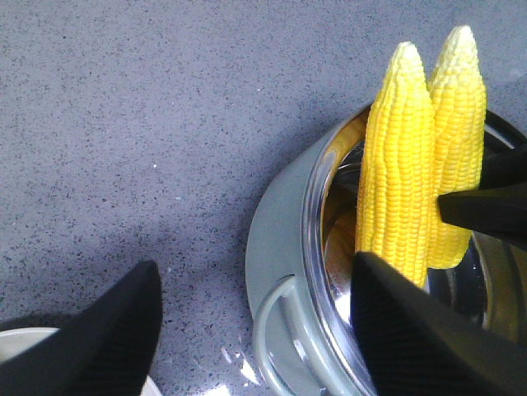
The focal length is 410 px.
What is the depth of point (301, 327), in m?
0.23
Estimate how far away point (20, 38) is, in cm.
37.0
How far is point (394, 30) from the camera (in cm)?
52.5
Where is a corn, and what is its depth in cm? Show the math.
Position in the image: (394, 201)
Edge pixels: (362, 160), (431, 166)
Size in the image = √((431 - 362)² + (166 - 160)²) = 69 px
Actual size ≈ 4.4 cm
Distance from the camera = focal length · actual size / size in the image = 410 · 4.4 / 69 = 26.1 cm
